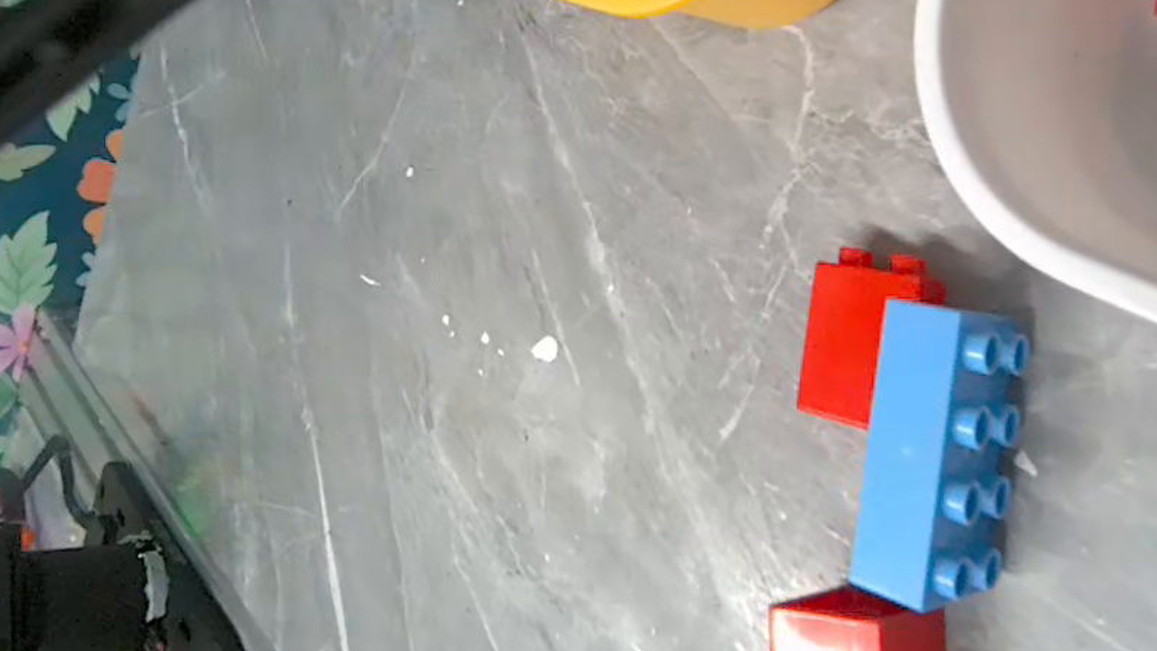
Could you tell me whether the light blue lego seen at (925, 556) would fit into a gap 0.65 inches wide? no
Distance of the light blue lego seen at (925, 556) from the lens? 221 millimeters
